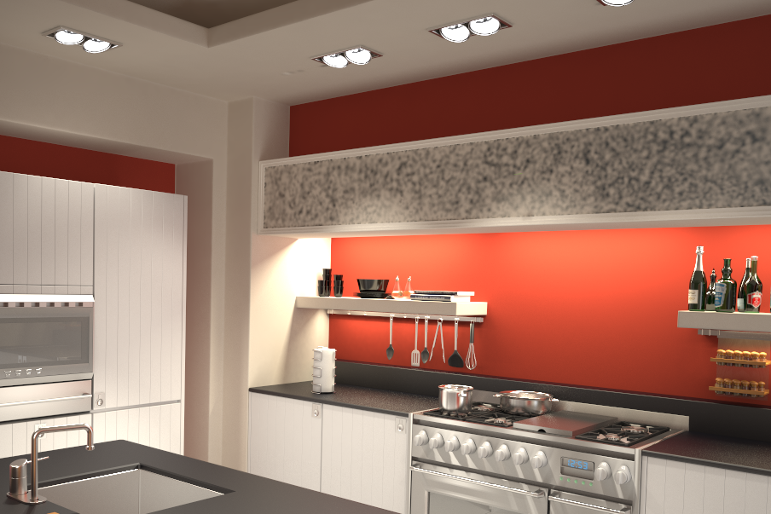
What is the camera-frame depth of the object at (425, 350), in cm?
519.2
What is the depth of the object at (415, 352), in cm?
531.5
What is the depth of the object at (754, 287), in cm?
373.6
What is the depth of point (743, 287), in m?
3.79
